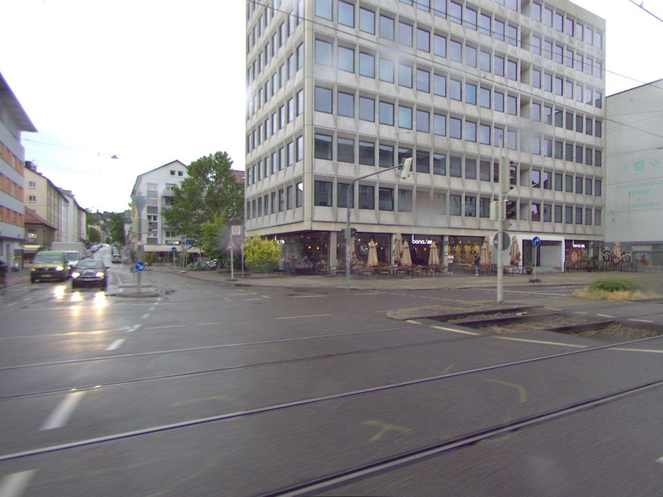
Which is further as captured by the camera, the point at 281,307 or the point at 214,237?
the point at 214,237

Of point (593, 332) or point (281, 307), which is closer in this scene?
point (593, 332)

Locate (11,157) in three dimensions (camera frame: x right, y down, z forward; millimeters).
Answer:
(-36768, -10084, 48746)

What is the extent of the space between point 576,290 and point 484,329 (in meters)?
10.2

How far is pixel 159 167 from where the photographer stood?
74412 millimetres

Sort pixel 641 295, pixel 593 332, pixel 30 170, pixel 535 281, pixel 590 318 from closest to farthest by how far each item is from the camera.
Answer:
1. pixel 593 332
2. pixel 590 318
3. pixel 641 295
4. pixel 535 281
5. pixel 30 170

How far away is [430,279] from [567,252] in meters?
29.9

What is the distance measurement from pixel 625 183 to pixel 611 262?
347 inches

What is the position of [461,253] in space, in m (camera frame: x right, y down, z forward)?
(12.90, 0.47, 39.96)

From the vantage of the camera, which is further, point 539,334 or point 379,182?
point 379,182

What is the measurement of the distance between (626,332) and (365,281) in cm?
1472

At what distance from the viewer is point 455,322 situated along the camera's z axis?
8.20m

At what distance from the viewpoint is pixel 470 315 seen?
31.5 ft

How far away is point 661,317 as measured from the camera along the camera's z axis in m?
8.66

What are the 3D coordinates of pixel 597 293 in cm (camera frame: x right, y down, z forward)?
(985, 158, 1466)

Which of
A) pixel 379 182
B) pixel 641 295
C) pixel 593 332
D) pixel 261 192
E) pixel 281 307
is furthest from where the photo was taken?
pixel 261 192

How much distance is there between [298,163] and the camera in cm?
3025

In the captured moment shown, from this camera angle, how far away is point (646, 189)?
43.0 metres

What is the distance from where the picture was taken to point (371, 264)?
1073 inches

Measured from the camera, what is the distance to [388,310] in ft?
32.6

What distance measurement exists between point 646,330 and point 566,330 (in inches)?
70.3

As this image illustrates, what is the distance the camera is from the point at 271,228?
35578 mm

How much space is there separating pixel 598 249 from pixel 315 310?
161 ft
